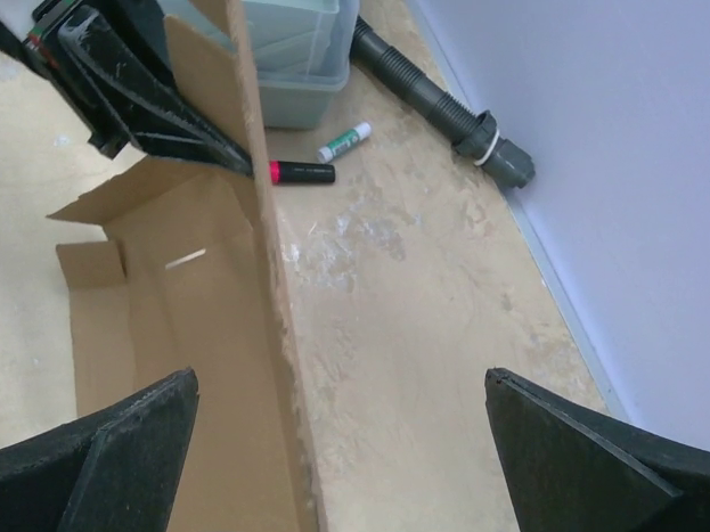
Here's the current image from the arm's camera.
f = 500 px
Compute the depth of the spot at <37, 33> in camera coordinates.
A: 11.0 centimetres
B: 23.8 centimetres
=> B
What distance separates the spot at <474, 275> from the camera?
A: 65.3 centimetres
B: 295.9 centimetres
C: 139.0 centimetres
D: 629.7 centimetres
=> A
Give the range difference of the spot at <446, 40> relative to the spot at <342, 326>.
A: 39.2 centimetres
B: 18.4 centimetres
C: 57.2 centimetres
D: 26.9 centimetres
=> B
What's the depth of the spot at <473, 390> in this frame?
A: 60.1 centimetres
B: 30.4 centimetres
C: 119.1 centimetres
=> A
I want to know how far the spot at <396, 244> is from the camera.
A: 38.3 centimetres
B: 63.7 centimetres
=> B
